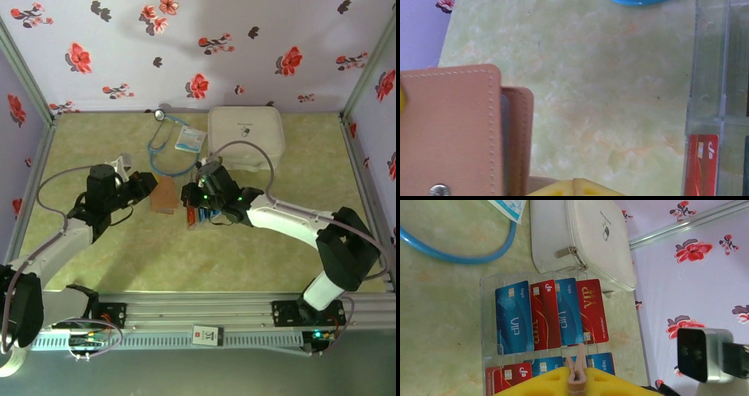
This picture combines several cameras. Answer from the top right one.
1. How far away along the pointing direction is the card holder at x=439, y=132 from the gripper fingertips? Report lengths in cm.
In the pointing direction, the distance still to close between the jaws and the card holder at x=439, y=132 is 1.3 cm.
2. sideways + vertical offset from gripper axis to the card holder at x=439, y=132
Report lengths in cm.
To center the card holder at x=439, y=132 on the tool axis, the gripper moves 5.3 cm left and 1.7 cm up.
